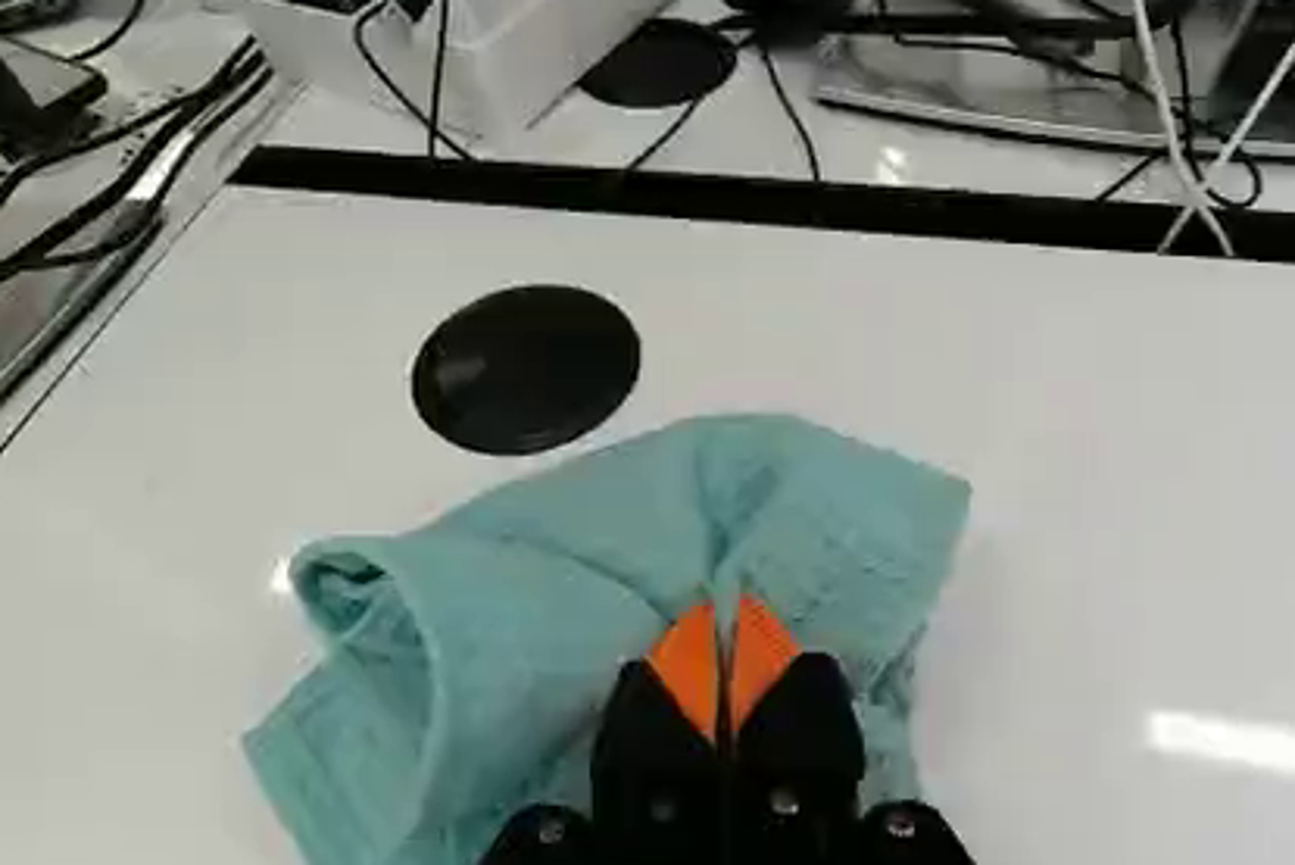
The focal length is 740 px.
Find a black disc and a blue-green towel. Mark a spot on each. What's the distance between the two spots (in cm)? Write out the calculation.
Black disc: at (525, 370), depth: about 28.3 cm
Blue-green towel: at (485, 629), depth: about 18.0 cm
Offset in the image plane: about 8.4 cm
Depth offset = 28.3 - 18.0 = 10.3 cm
Straight-line distance = sqrt(offset in the image plane^2 + depth offset^2) = sqrt(8.4^2 + 10.3^2) = 13.3 cm
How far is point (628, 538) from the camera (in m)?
0.205
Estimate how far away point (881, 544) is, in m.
0.205
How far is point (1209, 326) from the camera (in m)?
0.283
